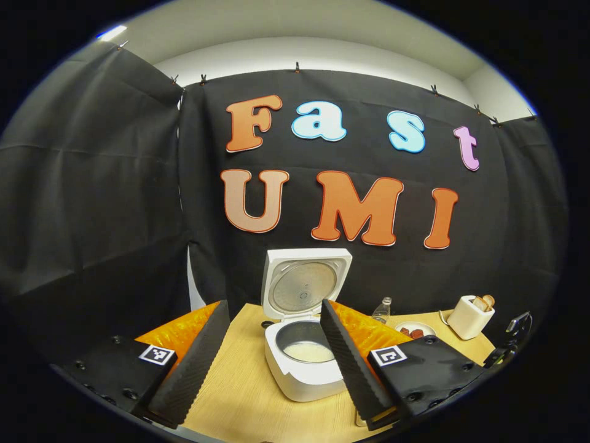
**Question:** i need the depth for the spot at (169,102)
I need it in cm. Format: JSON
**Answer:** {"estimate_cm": 71.9}

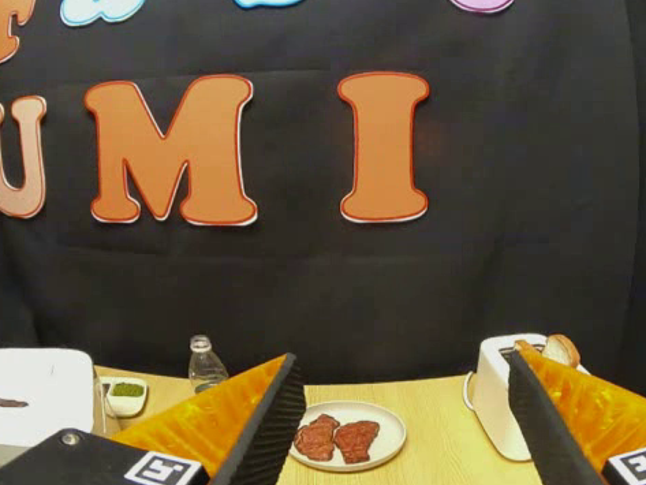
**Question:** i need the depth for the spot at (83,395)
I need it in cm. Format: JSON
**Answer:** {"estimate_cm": 49.3}

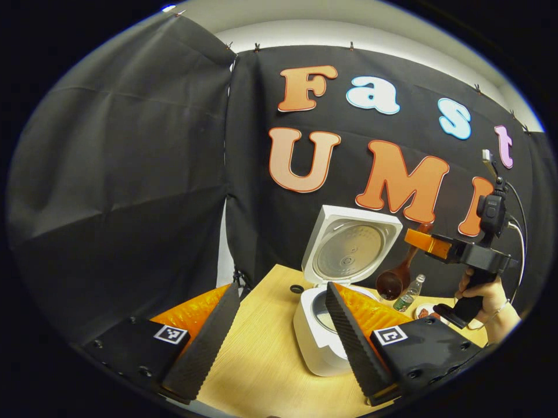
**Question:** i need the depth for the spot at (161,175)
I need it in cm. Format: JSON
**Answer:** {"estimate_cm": 54.6}

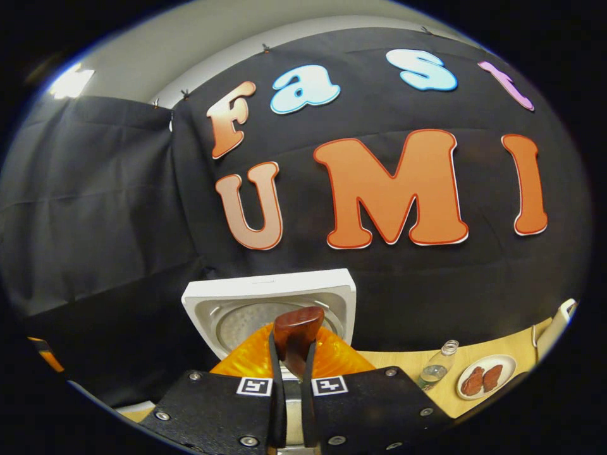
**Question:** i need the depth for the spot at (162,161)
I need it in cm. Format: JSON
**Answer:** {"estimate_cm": 77.4}

